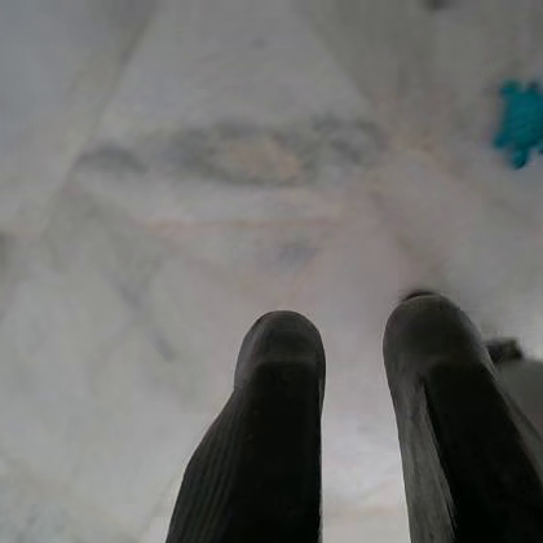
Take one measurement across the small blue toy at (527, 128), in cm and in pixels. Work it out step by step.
True size ≈ 8.8 cm
Edge pixels: (523, 165), (534, 82)
Size in the image = √((534 − 523)² + (165 − 82)²) = 84 px
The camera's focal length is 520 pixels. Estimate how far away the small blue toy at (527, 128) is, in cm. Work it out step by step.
Distance = focal length × true size ÷ size in the image = 520 × 8.8 ÷ 84 = 54.5 cm
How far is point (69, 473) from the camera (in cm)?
70.2
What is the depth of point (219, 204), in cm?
62.9
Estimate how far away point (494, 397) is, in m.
0.066
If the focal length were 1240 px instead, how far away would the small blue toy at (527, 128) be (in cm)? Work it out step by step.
Distance = focal length × true size ÷ size in the image = 1240 × 8.8 ÷ 84 = 129.9 cm
